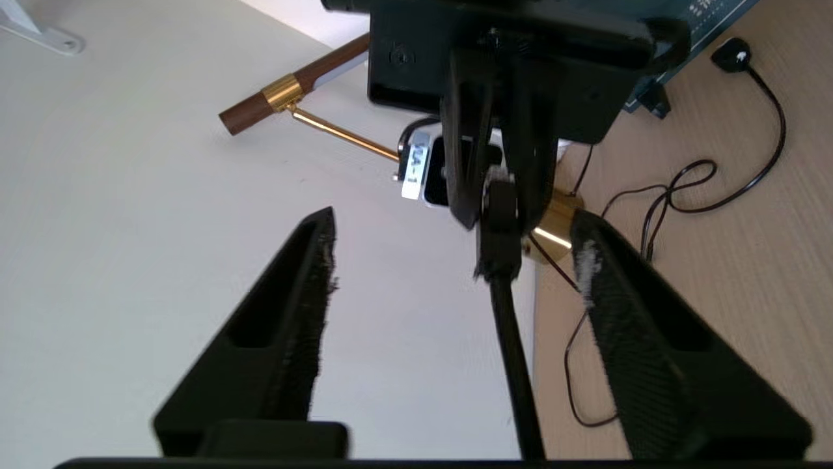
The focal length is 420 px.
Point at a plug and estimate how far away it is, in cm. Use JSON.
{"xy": [733, 54], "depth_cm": 43.1}
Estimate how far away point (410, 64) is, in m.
0.184
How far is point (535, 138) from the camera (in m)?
0.158
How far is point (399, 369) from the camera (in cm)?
50.2
